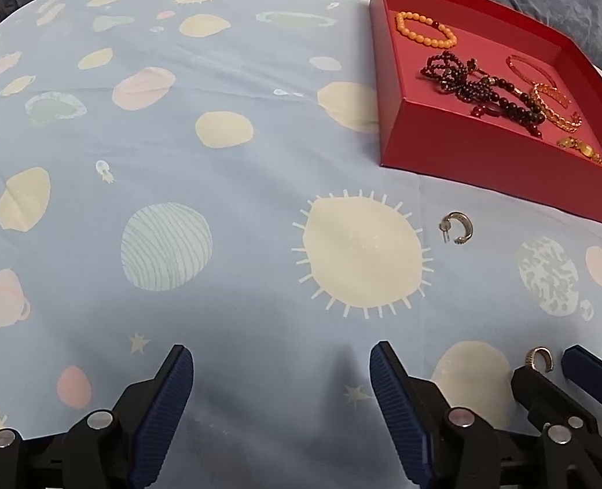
the spot at pixel (198, 109) camera range	21 cm.
the spot at pixel (106, 124) camera range	20 cm.
the spot at pixel (135, 358) camera range	13 cm.
the spot at pixel (168, 102) camera range	21 cm.
